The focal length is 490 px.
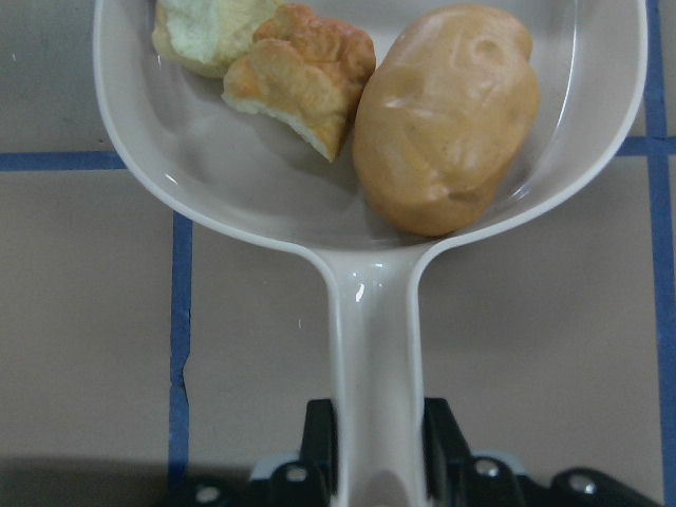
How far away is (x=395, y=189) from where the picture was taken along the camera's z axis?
0.195 meters

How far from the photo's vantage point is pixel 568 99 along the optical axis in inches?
8.69

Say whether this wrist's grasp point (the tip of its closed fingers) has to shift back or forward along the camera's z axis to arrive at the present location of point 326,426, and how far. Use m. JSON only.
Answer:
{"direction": "back", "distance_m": 0.020}

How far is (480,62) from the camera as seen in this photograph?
189 mm

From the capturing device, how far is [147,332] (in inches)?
11.29

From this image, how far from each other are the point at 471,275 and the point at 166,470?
0.207 meters

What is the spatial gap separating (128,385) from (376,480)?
0.630 ft

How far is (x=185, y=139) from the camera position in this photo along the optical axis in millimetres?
231

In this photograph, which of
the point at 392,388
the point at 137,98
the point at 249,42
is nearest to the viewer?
the point at 392,388

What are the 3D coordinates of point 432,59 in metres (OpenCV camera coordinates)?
(0.036, -0.075, 0.190)

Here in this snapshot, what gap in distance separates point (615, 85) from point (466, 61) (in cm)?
6.2

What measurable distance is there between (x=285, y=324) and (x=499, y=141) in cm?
15.8

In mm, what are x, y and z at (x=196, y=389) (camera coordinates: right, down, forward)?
(-82, 78, 282)

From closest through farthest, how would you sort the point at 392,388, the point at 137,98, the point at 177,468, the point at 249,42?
the point at 392,388, the point at 137,98, the point at 249,42, the point at 177,468

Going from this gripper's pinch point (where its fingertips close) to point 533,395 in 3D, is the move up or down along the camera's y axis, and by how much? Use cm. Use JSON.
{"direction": "down", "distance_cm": 2.3}

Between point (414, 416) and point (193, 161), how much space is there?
6.05 inches

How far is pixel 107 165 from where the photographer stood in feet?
0.985

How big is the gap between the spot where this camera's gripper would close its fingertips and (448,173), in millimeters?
97

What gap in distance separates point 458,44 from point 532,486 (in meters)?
0.155

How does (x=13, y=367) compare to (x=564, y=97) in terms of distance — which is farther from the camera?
(x=13, y=367)

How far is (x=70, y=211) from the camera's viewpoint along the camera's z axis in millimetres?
296

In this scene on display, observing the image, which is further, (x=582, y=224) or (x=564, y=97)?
(x=582, y=224)

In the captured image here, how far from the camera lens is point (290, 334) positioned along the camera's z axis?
28.6 cm

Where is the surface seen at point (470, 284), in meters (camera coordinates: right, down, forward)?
(0.076, 0.018, 0.288)

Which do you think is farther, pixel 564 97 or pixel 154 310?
pixel 154 310

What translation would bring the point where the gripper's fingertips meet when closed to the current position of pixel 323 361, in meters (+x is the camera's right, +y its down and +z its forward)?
(-0.021, 0.005, 0.123)

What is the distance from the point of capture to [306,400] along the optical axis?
0.281 metres
